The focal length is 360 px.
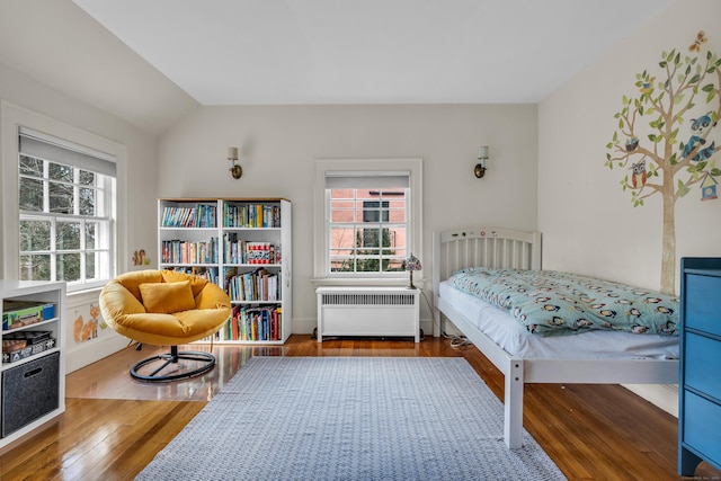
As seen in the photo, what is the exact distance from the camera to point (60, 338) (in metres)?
2.08

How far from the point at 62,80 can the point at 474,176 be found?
353 centimetres

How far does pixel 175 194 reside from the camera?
381cm

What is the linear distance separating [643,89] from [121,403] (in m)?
3.90

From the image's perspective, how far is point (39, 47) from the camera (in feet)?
7.39

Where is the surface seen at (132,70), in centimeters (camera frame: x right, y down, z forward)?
(-180, -134, 284)

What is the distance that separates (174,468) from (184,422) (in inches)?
16.7

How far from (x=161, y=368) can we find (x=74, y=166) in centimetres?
175

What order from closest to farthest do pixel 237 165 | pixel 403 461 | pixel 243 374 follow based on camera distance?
pixel 403 461
pixel 243 374
pixel 237 165

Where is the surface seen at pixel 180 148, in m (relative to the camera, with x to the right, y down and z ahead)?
(-1.90, -0.97, 3.80)

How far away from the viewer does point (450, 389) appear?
2.41 metres

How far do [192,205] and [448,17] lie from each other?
2.87m

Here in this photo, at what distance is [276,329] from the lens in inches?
136

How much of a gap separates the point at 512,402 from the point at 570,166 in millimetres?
2342

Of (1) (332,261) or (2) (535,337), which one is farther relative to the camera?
(1) (332,261)

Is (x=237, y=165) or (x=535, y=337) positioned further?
(x=237, y=165)

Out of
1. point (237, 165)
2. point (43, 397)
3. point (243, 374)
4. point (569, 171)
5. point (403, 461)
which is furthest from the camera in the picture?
point (237, 165)

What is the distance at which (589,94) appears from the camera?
2912 mm

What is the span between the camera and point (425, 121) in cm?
373

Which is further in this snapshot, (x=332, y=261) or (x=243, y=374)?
(x=332, y=261)

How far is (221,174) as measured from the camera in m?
3.79

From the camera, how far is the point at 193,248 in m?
3.50

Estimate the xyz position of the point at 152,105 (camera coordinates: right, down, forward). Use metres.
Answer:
(-1.94, -1.26, 3.35)
